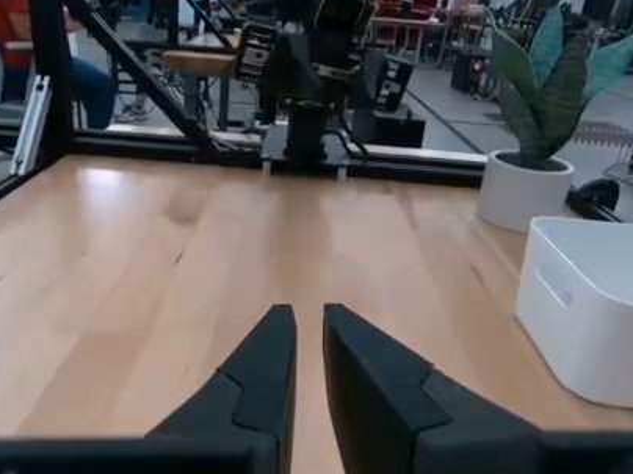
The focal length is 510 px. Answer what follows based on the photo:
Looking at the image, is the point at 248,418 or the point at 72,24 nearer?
the point at 248,418

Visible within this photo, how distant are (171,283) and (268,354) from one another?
36.2 centimetres

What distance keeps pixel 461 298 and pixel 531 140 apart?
9.73 inches

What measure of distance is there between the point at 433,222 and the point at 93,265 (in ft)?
1.247

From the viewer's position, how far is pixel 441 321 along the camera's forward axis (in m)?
0.423

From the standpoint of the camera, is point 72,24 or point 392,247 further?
point 72,24

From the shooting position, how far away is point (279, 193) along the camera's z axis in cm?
64.0

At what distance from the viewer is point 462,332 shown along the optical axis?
41.3cm

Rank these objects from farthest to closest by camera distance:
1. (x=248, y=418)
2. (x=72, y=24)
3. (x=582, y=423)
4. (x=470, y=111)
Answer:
(x=470, y=111), (x=72, y=24), (x=582, y=423), (x=248, y=418)

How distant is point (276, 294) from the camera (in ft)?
1.405

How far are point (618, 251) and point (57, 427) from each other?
0.439 metres

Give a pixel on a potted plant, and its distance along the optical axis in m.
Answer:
[546, 119], 0.576 m

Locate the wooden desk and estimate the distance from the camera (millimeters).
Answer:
(82, 276), 414 millimeters

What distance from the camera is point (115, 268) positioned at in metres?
0.434

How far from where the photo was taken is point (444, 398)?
0.069m

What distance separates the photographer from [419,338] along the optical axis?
1.309 feet

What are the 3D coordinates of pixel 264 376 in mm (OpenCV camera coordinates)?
(-8, 20, 72)

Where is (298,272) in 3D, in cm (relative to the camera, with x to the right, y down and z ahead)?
(-1.8, 3.3, 46.6)

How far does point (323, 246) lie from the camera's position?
20.56 inches
